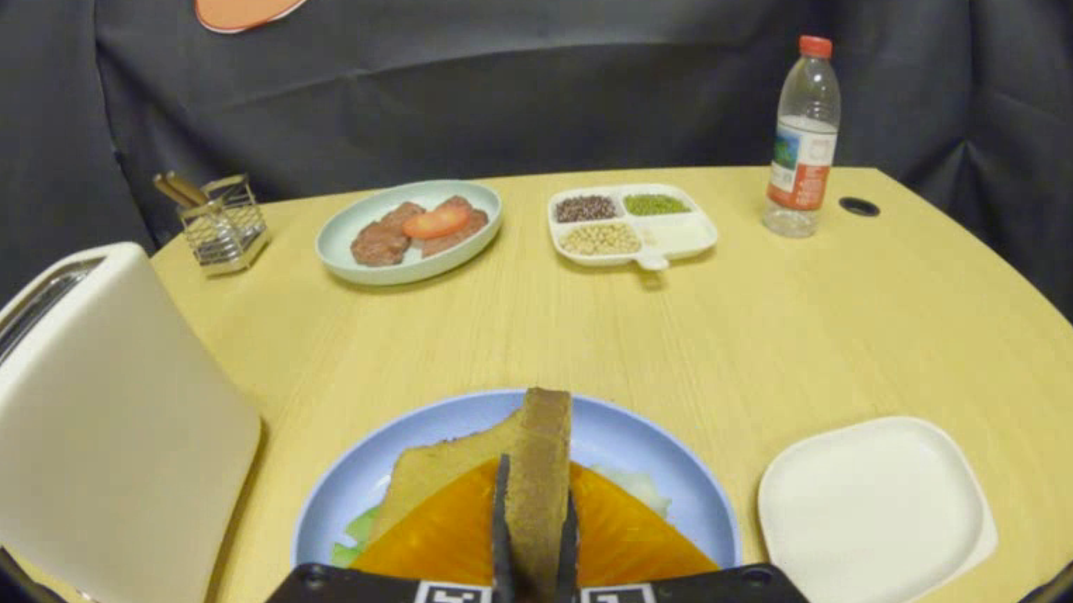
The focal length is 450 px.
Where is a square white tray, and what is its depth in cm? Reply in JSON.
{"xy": [875, 515], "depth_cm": 15.6}
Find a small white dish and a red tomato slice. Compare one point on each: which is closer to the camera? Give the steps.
Small white dish: at (685, 239), depth ≈ 41.9 cm
Red tomato slice: at (439, 218), depth ≈ 47.8 cm
Compare the depths: 41.9 < 47.8
Answer: small white dish
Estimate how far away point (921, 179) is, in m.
0.702
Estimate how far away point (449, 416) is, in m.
0.234
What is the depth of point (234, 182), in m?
0.464
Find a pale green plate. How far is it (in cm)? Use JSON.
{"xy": [346, 267], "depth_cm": 39.2}
